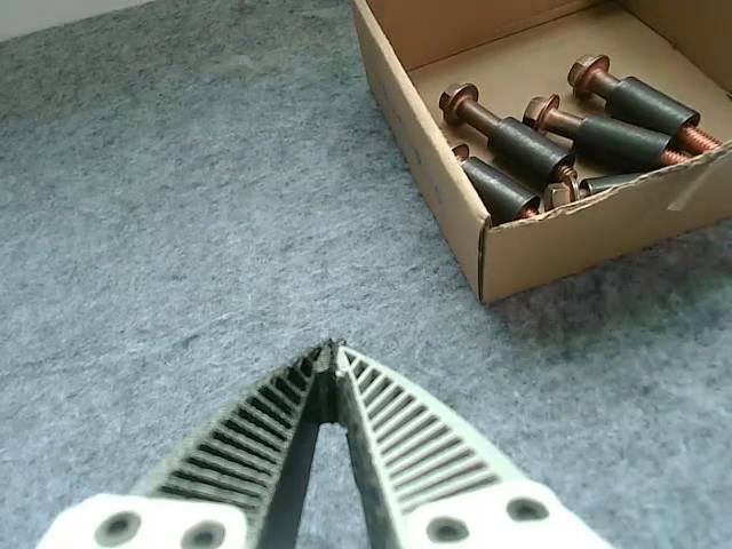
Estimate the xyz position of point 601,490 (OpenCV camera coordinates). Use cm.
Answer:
(7.1, 6.6, 15.7)

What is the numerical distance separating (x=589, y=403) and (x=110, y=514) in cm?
14.8

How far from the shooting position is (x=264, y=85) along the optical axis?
0.996 feet

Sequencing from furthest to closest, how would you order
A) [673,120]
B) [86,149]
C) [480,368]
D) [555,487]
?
[86,149], [673,120], [480,368], [555,487]

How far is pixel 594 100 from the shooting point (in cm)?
24.4

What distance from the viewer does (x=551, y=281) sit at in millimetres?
198

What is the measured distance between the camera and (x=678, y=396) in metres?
0.168

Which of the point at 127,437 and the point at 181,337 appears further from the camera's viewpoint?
the point at 181,337

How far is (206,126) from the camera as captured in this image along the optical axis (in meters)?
0.293

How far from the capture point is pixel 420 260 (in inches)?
8.49

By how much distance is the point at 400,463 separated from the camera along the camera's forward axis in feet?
0.295

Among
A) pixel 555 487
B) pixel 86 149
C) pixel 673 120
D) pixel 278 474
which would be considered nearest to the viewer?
pixel 278 474

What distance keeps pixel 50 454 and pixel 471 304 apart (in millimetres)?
173

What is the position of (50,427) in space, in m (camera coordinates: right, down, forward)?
(-0.125, 0.061, 0.206)

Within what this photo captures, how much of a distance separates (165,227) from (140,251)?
1.7 cm

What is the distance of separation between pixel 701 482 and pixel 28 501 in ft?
0.752

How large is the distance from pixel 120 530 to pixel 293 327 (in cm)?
13.8

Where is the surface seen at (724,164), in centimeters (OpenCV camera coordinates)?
(11.4, -3.5, 16.5)

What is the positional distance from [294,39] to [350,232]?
16.1 cm

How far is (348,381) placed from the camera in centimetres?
11.4

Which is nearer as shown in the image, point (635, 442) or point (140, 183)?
point (635, 442)

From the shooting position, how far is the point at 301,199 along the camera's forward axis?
0.248 m

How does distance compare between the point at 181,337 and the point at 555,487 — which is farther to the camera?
the point at 181,337
